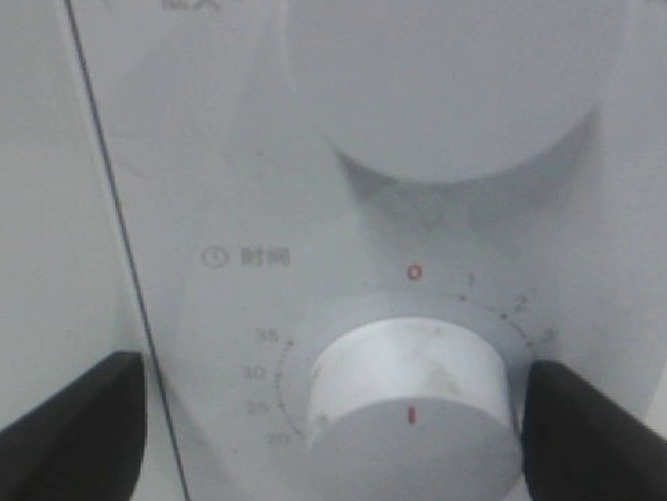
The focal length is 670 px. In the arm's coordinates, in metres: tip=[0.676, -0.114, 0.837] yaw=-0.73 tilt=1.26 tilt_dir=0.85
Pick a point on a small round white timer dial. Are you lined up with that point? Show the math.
Small round white timer dial: pixel (414, 446)
Spot straight below the gripper: (345, 403)
Error right in the picture ≈ 0.011 m
Error up in the picture ≈ -0.012 m
Picture right, in the arm's axes = (cos(yaw), sin(yaw)) = (cos(-0.73), sin(-0.73)) = (0.745, -0.667)
Picture up, in the arm's axes = (-sin(yaw), cos(yaw)) = (0.667, 0.745)
Move = error right × picture right + error up × picture up = 0.011 × (0.745, -0.667) + (-0.012) × (0.667, 0.745) = (0.000, -0.016) m
Goal = tip + move = (0.676, -0.114) + (0.000, -0.016) = (0.676, -0.130) m
Distance to move = √(0.000² + (-0.016)²) = 0.016 m
Lined up (within 0.02 m)? 0.016 < 0.02, so yes
